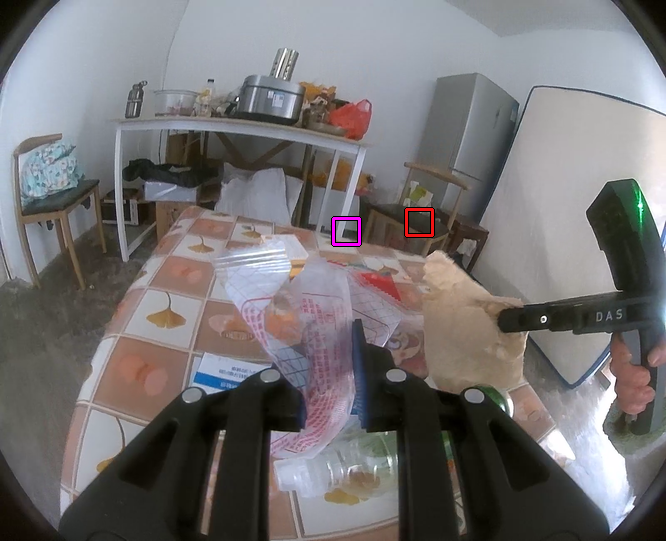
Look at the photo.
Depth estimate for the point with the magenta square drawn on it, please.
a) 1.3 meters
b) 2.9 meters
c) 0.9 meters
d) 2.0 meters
d) 2.0 meters
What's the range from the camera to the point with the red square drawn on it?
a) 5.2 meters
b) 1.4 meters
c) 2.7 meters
b) 1.4 meters
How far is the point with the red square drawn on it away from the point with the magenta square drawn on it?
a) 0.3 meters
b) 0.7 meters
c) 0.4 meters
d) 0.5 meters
b) 0.7 meters
